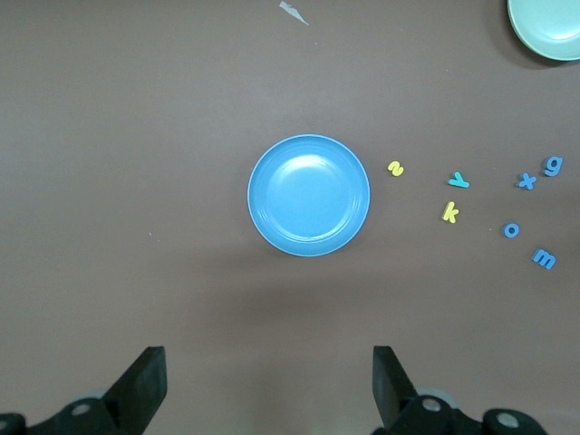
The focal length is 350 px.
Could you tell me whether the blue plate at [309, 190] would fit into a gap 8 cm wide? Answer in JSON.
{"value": false}
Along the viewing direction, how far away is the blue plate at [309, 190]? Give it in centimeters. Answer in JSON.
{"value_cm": 57.9}
